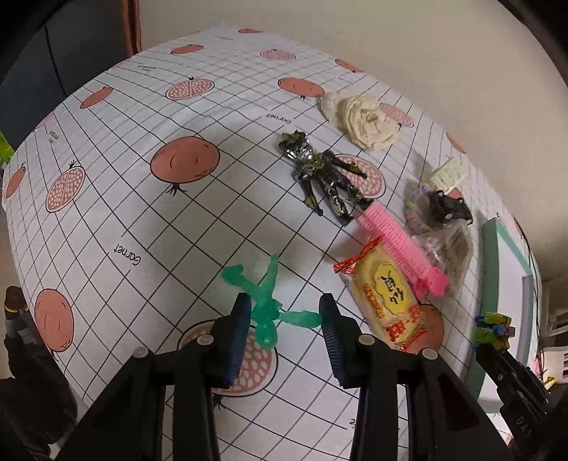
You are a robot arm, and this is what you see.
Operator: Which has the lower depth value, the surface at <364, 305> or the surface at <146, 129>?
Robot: The surface at <364, 305>
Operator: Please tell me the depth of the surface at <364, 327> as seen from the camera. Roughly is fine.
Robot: 16 cm
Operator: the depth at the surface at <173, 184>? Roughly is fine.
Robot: 18 cm
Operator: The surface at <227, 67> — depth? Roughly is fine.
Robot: 27 cm
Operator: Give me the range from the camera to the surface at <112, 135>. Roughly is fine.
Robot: 18 cm
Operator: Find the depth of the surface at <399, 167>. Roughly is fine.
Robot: 24 cm
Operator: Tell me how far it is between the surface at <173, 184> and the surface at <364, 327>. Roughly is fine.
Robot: 21 cm
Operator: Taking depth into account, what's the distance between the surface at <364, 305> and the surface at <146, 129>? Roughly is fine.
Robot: 29 cm
